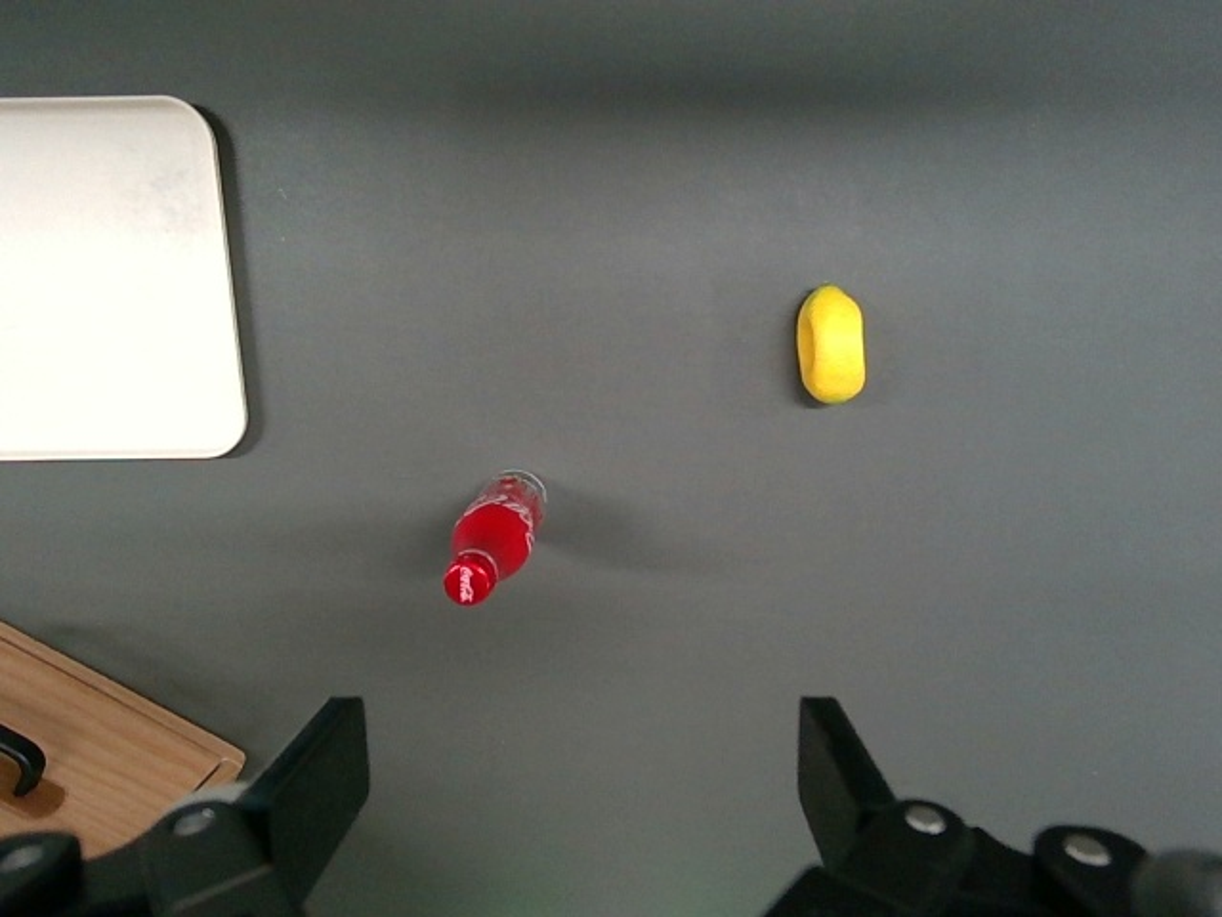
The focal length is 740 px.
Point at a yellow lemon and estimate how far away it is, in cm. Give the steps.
Location: (831, 346)
Edge pixels: (830, 283), (830, 404)
Apparent size = 404 - 283 = 121 px
True size ≈ 8.9 cm
Depth = focal length * true size / apparent size = 740 * 8.9 / 121 = 54.4 cm
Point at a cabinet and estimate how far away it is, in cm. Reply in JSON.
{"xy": [104, 751], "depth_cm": 57.1}
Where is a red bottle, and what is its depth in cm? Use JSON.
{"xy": [491, 537], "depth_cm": 45.7}
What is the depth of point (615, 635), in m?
0.624
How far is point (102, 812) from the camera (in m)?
0.526
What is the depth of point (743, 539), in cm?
60.7
